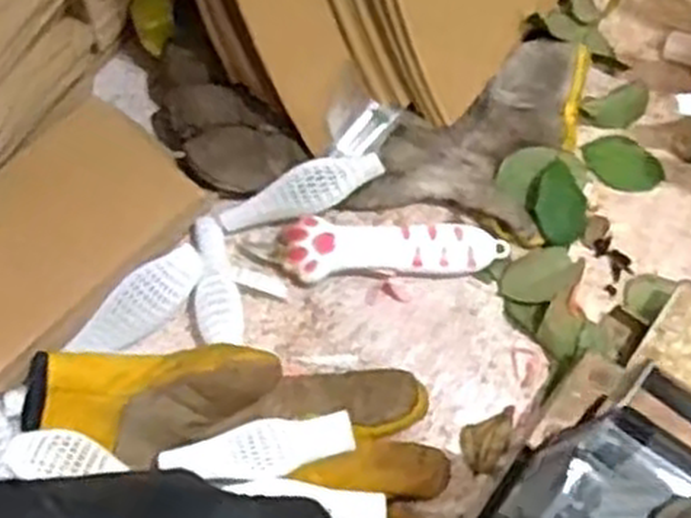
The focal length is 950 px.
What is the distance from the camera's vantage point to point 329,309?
19.76 inches

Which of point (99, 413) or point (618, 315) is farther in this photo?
point (618, 315)

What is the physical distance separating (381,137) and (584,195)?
116 mm

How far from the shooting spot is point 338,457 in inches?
17.89

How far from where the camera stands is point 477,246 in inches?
19.88

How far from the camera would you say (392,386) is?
1.557 ft

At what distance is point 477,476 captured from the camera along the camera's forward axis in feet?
1.559

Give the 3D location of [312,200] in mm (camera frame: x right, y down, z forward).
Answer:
(-17, -31, 495)

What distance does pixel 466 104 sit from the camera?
1.773 ft

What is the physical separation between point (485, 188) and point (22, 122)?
249mm

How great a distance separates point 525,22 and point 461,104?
6.5 centimetres

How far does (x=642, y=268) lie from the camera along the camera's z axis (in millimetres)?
522

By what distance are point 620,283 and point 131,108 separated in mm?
289

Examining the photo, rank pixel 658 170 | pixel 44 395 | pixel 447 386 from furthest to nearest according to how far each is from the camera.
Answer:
pixel 658 170 > pixel 447 386 > pixel 44 395

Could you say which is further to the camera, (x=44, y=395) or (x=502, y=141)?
(x=502, y=141)

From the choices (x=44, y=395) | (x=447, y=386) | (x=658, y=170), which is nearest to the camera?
(x=44, y=395)

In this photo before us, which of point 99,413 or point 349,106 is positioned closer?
point 99,413

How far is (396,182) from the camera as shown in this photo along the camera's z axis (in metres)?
0.517

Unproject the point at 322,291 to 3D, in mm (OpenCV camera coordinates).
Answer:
(-12, 17, 505)

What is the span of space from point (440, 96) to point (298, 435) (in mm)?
206

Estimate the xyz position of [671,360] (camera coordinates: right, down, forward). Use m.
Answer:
(0.161, 0.050, 0.475)

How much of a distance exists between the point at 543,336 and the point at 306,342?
12.3cm

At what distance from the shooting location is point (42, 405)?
0.451 metres
